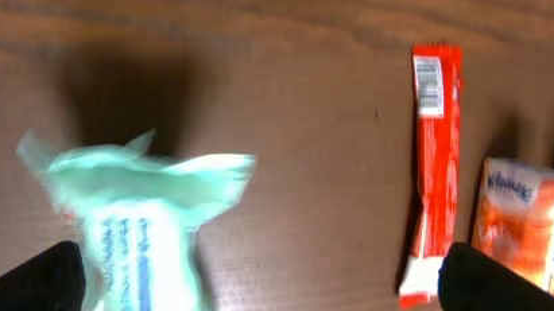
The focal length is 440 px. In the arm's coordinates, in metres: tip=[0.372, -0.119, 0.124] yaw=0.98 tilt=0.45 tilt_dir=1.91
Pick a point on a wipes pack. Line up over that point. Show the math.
Wipes pack: pixel (139, 199)
Going straight down, the gripper lands at: (183, 153)
Error right in the picture ≈ -0.023 m
Error up in the picture ≈ 0.002 m
Picture right, in the arm's axes = (cos(yaw), sin(yaw)) = (cos(0.98), sin(0.98)) = (0.557, 0.830)
Picture up, in the arm's axes = (-sin(yaw), cos(yaw)) = (-0.830, 0.557)
Move = error right × picture right + error up × picture up = -0.023 × (0.557, 0.830) + 0.002 × (-0.830, 0.557) = (-0.014, -0.018) m
Target = tip + move = (0.372, -0.119) + (-0.014, -0.018) = (0.358, -0.137) m
Distance to move = √((-0.014)² + (-0.018)²) = 0.023 m
Lined up already (within 0.02 m)? 0.023 ≥ 0.02, so no
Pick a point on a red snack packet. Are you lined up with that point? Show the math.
Red snack packet: pixel (436, 58)
Going straight down, the gripper lands at: (183, 153)
Error right in the picture ≈ 0.142 m
Error up in the picture ≈ 0.050 m
Picture right, in the arm's axes = (cos(yaw), sin(yaw)) = (cos(0.98), sin(0.98)) = (0.557, 0.830)
Picture up, in the arm's axes = (-sin(yaw), cos(yaw)) = (-0.830, 0.557)
Move = error right × picture right + error up × picture up = 0.142 × (0.557, 0.830) + 0.050 × (-0.830, 0.557) = (0.038, 0.146) m
Target = tip + move = (0.372, -0.119) + (0.038, 0.146) = (0.410, 0.027) m
Distance to move = √(0.038² + 0.146²) = 0.151 m
Lined up (within 0.02 m)? 0.151 ≥ 0.02, so no
